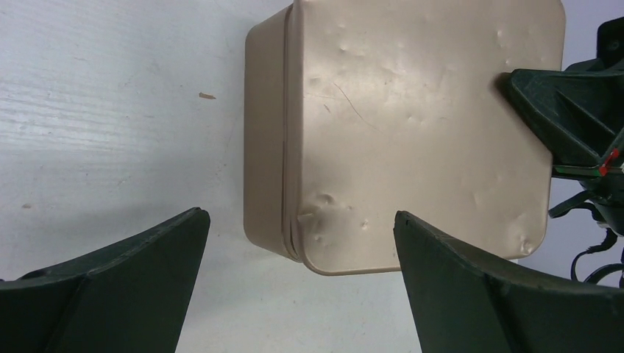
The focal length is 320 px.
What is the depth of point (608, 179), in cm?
23.2
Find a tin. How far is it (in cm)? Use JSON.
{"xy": [265, 147], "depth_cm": 21.4}
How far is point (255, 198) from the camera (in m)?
0.233
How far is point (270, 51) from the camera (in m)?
0.199
